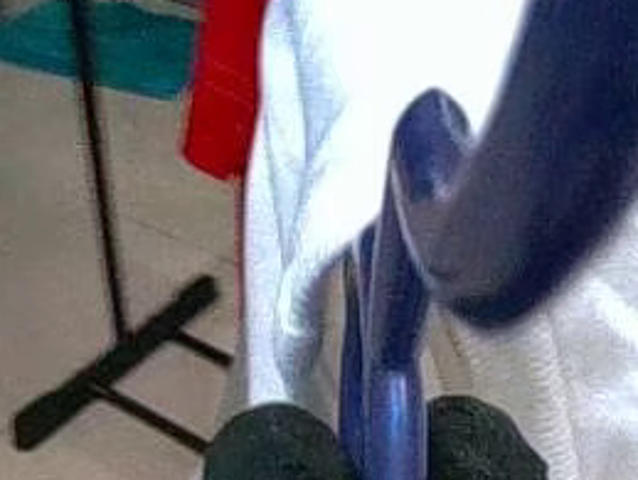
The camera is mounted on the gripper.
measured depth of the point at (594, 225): 6.2cm.
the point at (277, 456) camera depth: 7.6cm.
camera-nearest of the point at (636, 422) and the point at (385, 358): The point at (385, 358).
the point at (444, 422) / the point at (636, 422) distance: 7.3cm.
